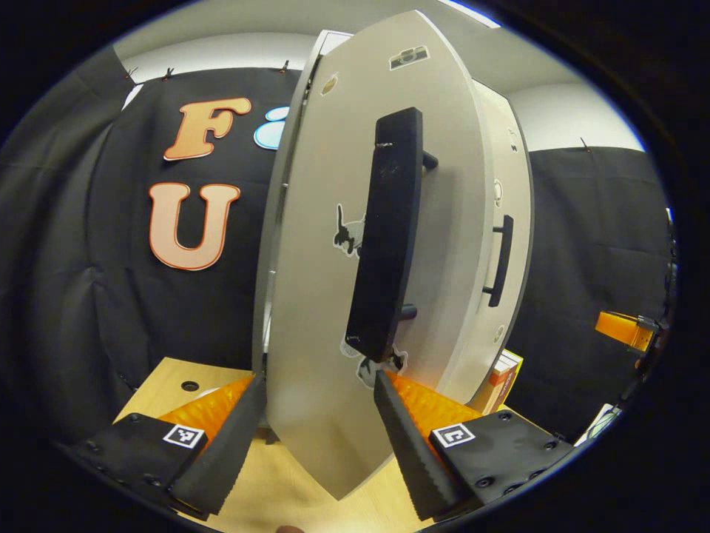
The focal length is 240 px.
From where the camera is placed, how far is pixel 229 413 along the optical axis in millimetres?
79

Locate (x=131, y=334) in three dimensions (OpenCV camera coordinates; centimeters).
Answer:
(-77.0, 27.4, 51.5)

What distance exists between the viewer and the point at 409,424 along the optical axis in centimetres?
8.1

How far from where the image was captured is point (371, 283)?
123 mm

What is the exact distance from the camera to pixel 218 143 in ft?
1.821

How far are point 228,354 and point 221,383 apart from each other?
125mm

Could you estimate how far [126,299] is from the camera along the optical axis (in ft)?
1.657

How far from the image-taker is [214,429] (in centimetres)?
6.3

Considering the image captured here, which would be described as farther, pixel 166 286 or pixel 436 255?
pixel 166 286

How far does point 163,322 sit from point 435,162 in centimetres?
86.3

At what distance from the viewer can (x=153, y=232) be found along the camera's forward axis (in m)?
0.522

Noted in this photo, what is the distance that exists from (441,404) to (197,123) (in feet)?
3.049

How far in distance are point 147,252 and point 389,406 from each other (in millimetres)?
797

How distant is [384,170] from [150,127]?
0.931 m

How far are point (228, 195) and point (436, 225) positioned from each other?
25.72 inches

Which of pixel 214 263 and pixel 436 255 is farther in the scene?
pixel 214 263

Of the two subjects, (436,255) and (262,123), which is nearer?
(436,255)

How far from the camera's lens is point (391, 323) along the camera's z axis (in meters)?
0.111

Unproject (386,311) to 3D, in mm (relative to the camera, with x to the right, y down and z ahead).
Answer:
(16, 25, 114)

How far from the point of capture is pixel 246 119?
0.573 meters

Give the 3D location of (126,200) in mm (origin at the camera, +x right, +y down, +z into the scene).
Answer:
(-731, -259, 467)
